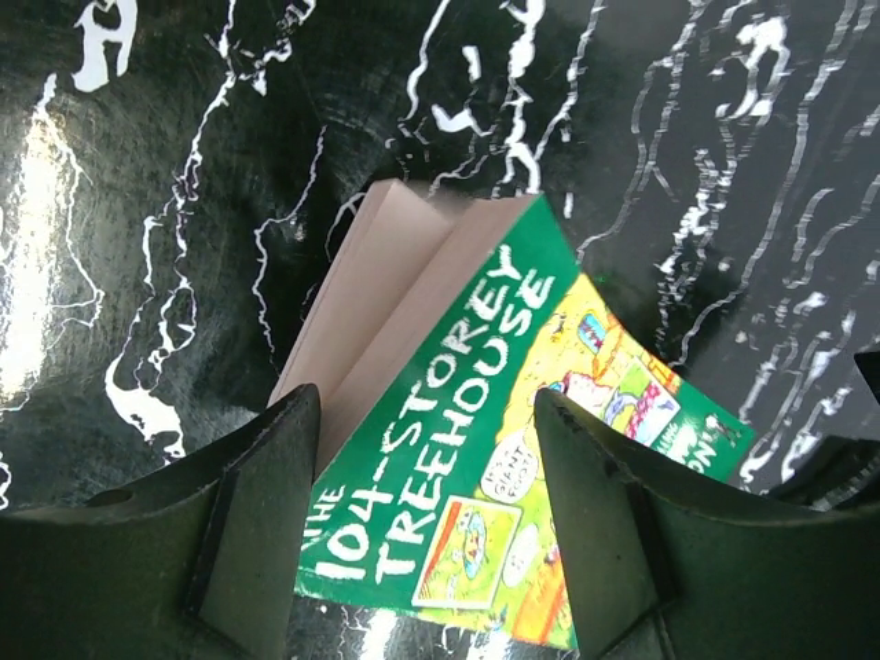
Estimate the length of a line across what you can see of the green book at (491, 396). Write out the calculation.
Physical size ≈ 13.3 cm
Opposite edges: (313, 596), (592, 285)
Apparent size = √((592 - 313)² + (596 - 285)²) = 418 px
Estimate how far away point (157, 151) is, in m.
0.163
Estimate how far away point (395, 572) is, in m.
0.170
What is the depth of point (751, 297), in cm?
28.6
